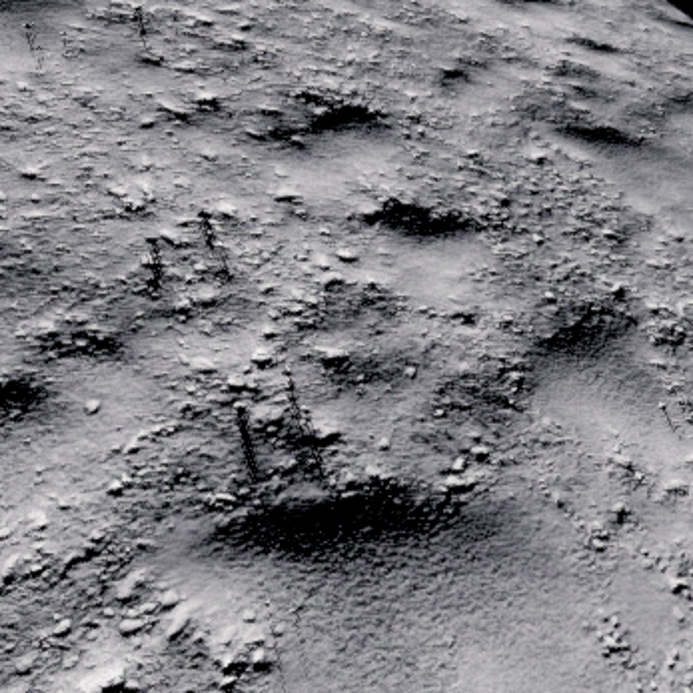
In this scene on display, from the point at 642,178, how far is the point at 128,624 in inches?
179

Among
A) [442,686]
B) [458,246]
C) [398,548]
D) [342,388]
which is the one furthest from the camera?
[458,246]

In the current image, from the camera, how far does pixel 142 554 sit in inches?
88.8

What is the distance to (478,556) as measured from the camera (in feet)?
8.07

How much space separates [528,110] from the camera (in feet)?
16.4

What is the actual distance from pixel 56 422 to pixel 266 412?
0.74 meters

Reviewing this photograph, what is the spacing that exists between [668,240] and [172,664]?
156 inches

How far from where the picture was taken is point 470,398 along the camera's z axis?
2.97m

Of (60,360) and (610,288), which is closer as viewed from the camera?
(60,360)

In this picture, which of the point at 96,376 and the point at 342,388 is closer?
the point at 96,376

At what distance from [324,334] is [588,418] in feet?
4.44

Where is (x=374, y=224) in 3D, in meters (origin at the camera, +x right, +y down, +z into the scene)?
(0.18, -0.70, 3.63)

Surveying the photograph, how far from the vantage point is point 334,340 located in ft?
9.92

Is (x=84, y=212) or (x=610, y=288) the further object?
(x=610, y=288)

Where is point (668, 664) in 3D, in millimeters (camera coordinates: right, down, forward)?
(1231, 1212, 2314)

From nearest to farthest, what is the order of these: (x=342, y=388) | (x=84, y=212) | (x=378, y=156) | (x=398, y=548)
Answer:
(x=398, y=548), (x=342, y=388), (x=84, y=212), (x=378, y=156)

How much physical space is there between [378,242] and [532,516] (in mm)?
1694

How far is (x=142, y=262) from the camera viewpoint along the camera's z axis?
3083mm

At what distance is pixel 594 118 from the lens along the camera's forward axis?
5201 millimetres

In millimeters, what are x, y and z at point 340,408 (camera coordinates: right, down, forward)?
(-8, 264, 2787)

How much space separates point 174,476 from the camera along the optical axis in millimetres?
2453

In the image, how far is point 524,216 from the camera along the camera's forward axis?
159 inches

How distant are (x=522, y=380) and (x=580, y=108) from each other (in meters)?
3.30
